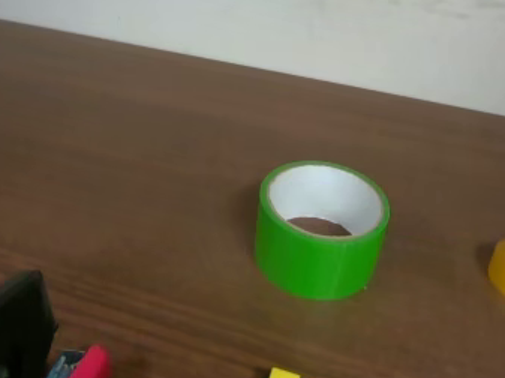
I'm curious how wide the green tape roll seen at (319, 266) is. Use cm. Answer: 8.0 cm.
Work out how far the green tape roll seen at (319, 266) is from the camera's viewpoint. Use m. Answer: 0.305 m.
